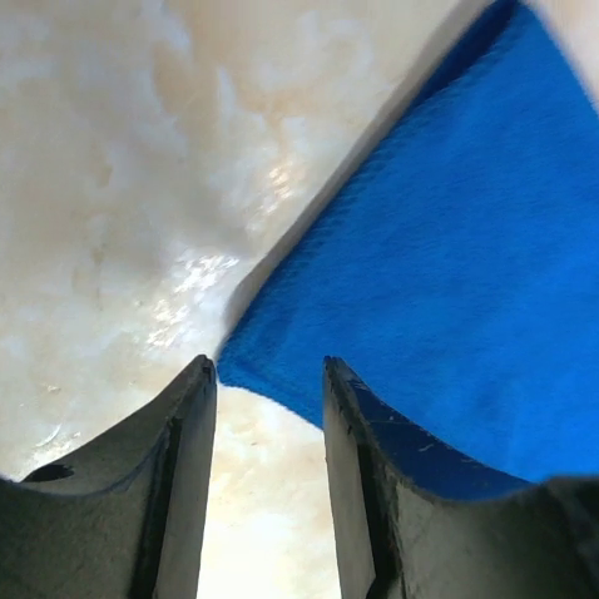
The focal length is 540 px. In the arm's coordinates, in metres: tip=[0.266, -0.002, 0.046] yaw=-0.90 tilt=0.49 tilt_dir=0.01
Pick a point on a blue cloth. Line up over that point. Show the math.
Blue cloth: pixel (486, 275)
Spot straight below the gripper: (234, 311)
Error right in the image: about 0.097 m
Error up in the image: about 0.001 m
Image right, in the arm's axes = (cos(yaw), sin(yaw)) = (cos(-0.90), sin(-0.90)) = (0.622, -0.783)
Image up, in the arm's axes = (-sin(yaw), cos(yaw)) = (0.783, 0.622)
Move = error right * image right + error up * image up = 0.097 * (0.622, -0.783) + 0.001 * (0.783, 0.622) = (0.061, -0.075) m
Goal = tip + move = (0.266, -0.002) + (0.061, -0.075) = (0.327, -0.077) m
Length of the move = sqrt(0.061^2 + (-0.075)^2) = 0.097 m
Lined up before the move (within 0.02 m)? 0.097 >= 0.02, so no
